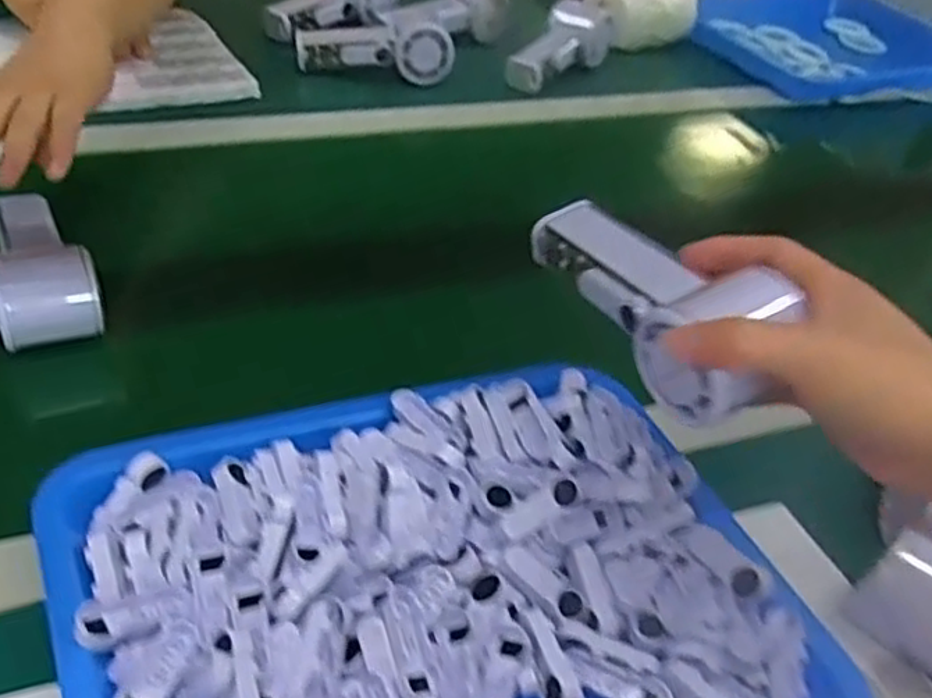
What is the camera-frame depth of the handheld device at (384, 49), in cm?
87.6
